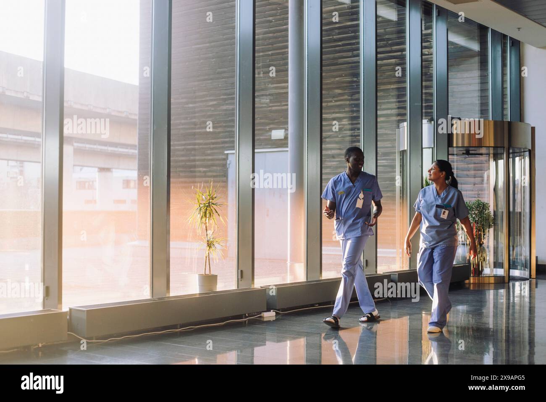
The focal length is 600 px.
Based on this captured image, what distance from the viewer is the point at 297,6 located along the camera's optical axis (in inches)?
291

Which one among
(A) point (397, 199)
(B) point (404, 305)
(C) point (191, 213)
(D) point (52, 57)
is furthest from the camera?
(A) point (397, 199)

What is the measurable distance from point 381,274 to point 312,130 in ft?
7.05

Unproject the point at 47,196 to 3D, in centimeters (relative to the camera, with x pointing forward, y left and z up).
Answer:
(488, 183, 4)

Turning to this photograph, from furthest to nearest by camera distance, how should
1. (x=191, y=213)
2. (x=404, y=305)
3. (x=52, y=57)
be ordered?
(x=404, y=305), (x=191, y=213), (x=52, y=57)

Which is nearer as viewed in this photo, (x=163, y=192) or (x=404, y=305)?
(x=163, y=192)

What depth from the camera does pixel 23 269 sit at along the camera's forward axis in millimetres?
4715

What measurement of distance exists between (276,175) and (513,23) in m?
5.25

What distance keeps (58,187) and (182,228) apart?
1.33 metres

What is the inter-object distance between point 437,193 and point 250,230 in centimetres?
203

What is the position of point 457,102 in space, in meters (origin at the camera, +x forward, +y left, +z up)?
(10.15, -3.11, 1.66)

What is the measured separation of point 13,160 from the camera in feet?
15.5

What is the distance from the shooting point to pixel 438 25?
31.9 ft

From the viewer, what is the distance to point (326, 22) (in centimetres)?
775

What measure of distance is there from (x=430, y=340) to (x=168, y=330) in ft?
7.35

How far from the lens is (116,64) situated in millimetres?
5551

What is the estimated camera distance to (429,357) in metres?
4.23

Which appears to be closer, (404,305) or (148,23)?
(148,23)

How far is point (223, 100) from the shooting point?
641cm

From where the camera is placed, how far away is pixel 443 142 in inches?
376

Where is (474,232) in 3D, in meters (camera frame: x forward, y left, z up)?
(9.58, -3.21, -0.50)

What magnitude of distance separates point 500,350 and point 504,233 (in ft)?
18.7

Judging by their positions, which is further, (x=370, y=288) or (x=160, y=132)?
(x=370, y=288)
